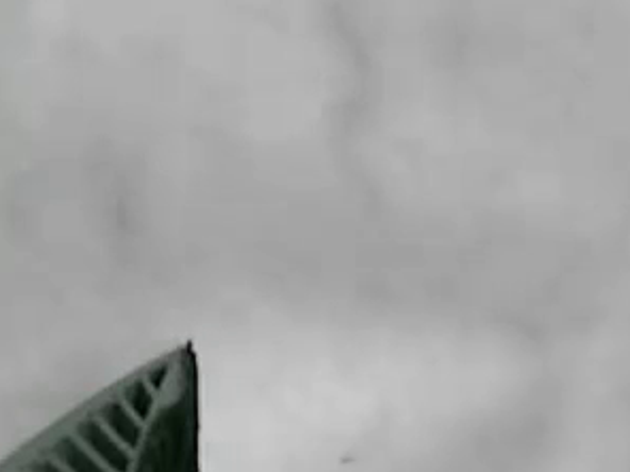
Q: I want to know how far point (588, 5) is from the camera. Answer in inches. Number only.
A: 5.1
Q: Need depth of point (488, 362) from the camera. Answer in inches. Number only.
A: 5.6
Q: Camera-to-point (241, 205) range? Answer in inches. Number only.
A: 5.4
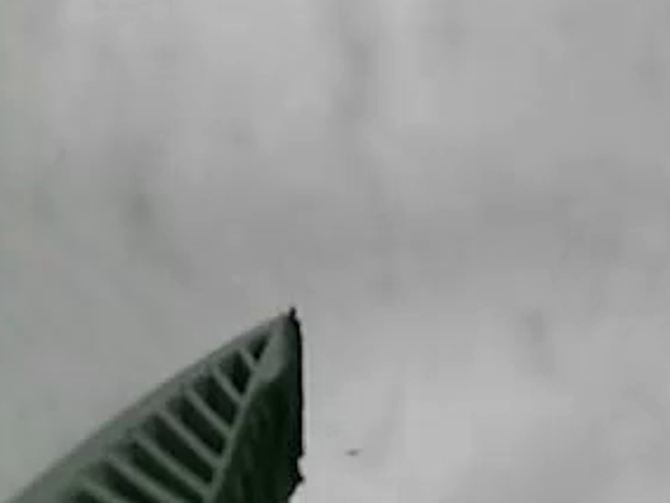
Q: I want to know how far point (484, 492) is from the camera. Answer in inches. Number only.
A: 6.3
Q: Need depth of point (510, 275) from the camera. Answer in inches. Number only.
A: 6.2
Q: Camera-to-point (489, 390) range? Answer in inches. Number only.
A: 6.2
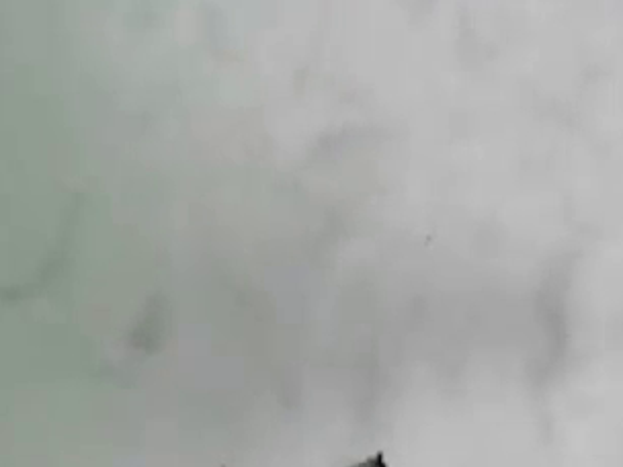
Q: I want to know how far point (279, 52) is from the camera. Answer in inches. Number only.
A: 7.7
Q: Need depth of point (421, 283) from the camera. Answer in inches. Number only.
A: 7.2
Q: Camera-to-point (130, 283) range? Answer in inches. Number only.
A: 7.6
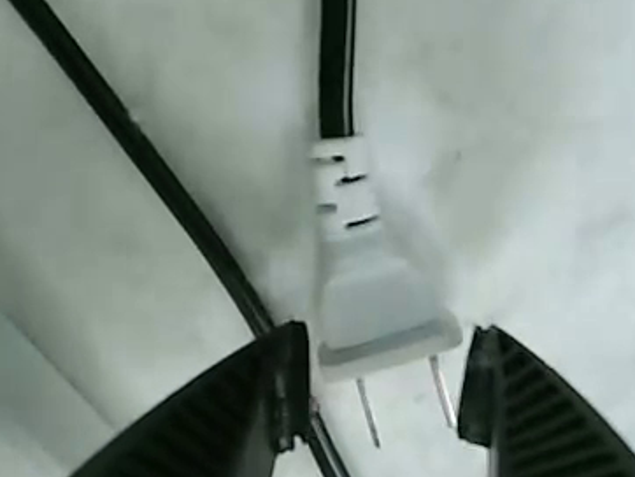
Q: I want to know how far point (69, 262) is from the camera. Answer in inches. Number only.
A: 5.6
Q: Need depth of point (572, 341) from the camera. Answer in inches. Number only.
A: 5.7
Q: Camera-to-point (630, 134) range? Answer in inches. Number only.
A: 5.1
